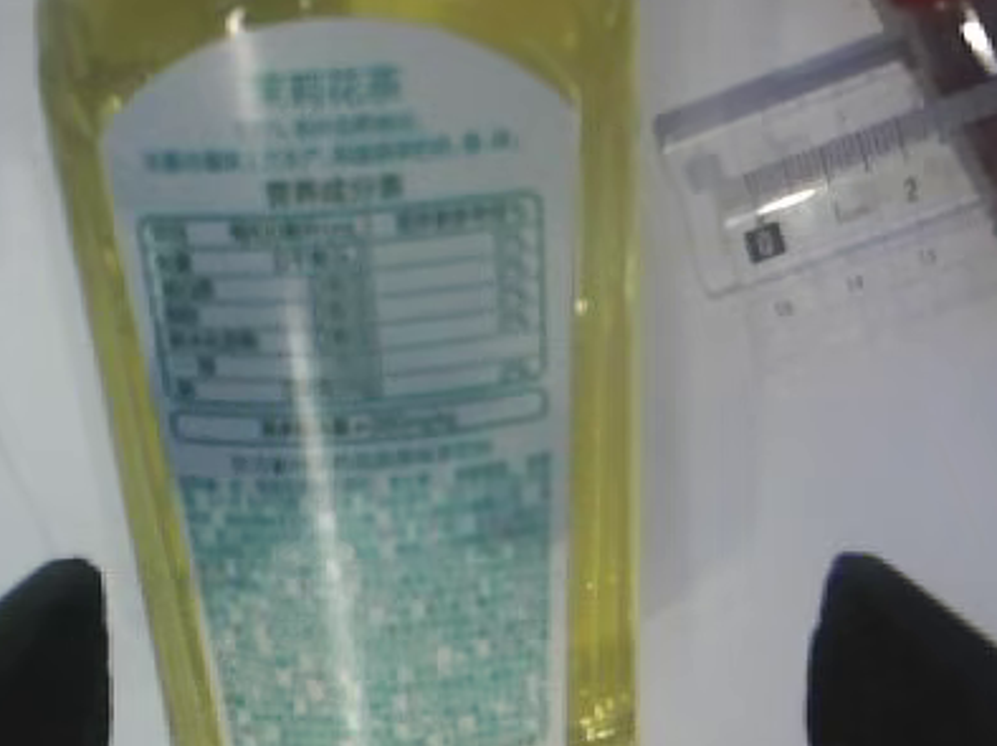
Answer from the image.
If the ruler at pixel (838, 223) slid into the bottle at pixel (332, 8), which way would the bottle at pixel (332, 8) get knocked from the camera's view, left or right? -> left
To tow the ruler at pixel (838, 223) further from the centre of the photo, which side of it should the rope be tied to, left or right? -> right
A list sorted from nearest to farthest from the camera puts the ruler at pixel (838, 223) before the bottle at pixel (332, 8). Is that order wrong or correct? -> wrong
If you convert top-origin pixel y to y-up coordinates using y' = height - y, which has the larger y', the ruler at pixel (838, 223) or the bottle at pixel (332, 8)? -> the bottle
Suppose the picture is drawn on a screen starting at its top row. Which shows up first, the bottle at pixel (332, 8) or the ruler at pixel (838, 223)? -> the bottle
